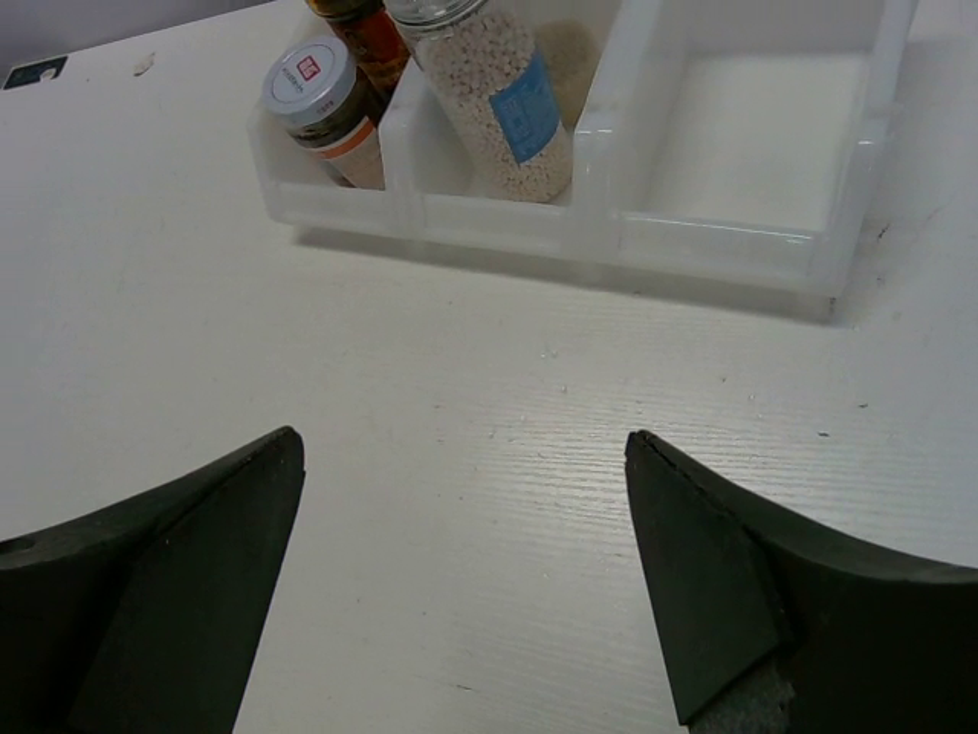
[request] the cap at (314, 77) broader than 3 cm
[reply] Yes.
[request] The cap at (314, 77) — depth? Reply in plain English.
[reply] I'd say 35.3 cm.
